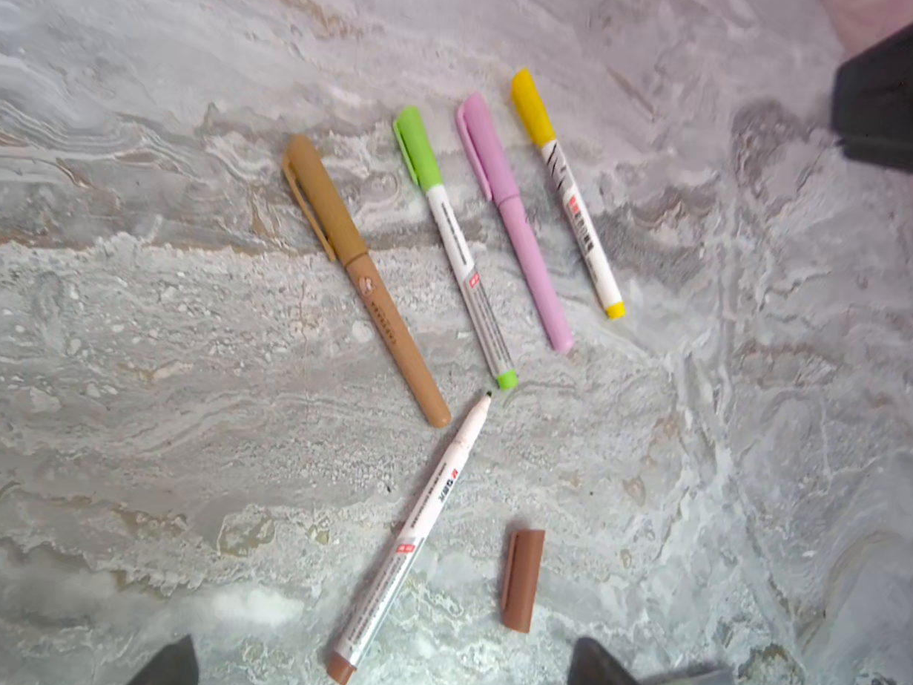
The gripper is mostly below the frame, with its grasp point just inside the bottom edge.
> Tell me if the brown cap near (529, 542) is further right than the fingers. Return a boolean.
true
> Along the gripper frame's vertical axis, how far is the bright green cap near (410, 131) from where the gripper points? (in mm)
You'd move 80 mm up.
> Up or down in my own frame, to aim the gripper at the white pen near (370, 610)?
In the tool frame, the vertical direction toward the white pen near (370, 610) is down.
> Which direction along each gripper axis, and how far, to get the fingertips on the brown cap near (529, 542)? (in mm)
It's 68 mm right, 74 mm down and 109 mm forward in the gripper's frame.
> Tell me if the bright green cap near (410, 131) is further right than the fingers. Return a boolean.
true
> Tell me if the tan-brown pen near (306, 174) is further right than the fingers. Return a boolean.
false
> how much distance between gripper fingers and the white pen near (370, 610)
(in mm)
Around 105 mm, I'd say.
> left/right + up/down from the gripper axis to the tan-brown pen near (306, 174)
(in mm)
Move 31 mm left and 64 mm up.
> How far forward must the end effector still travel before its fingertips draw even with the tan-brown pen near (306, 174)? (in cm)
Looks like 17.7 cm.
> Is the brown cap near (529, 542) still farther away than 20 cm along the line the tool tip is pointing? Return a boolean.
false
